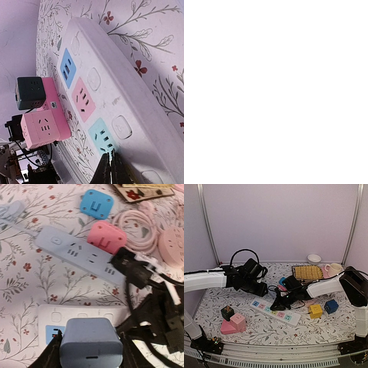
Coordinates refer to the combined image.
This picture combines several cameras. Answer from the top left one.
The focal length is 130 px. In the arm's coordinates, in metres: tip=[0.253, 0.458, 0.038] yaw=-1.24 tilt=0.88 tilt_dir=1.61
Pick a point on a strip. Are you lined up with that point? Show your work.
Strip: pixel (146, 115)
Spot straight below the gripper: (137, 141)
Offset right in the image ≈ 0.021 m
Offset up in the image ≈ 0.039 m
Image right, in the arm's axes = (cos(yaw), sin(yaw)) = (cos(-1.24), sin(-1.24)) = (0.325, -0.946)
Image up, in the arm's axes = (-sin(yaw), cos(yaw)) = (0.946, 0.325)
Move = offset right · image right + offset up · image up = 0.021 · (0.325, -0.946) + 0.039 · (0.946, 0.325) = (0.044, -0.007) m
New position = tip + move = (0.253, 0.458) + (0.044, -0.007) = (0.297, 0.451) m
Distance to move = √(0.044² + (-0.007)²) = 0.045 m
Lined up (within 0.02 m)? 0.045 ≥ 0.02, so no
